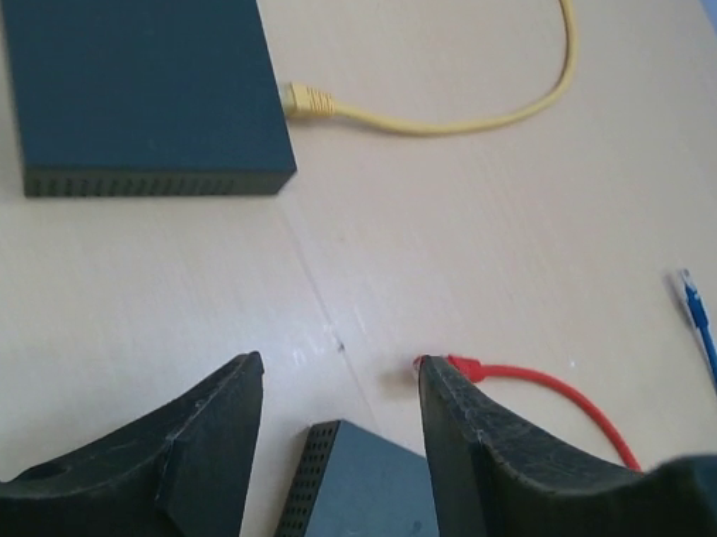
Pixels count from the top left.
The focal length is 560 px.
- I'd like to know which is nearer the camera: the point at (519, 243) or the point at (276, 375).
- The point at (276, 375)
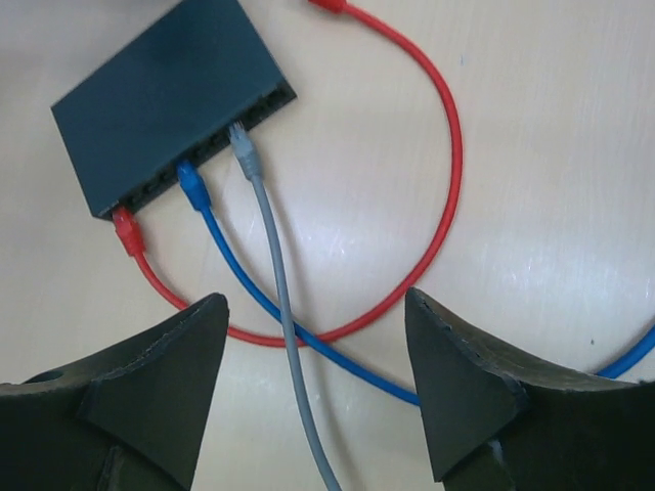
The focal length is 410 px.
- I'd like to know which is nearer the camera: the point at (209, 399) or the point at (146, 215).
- The point at (209, 399)
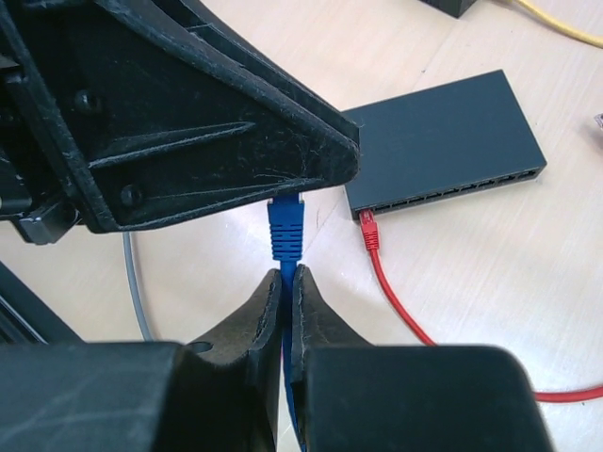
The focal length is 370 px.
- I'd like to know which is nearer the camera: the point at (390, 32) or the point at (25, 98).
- The point at (25, 98)
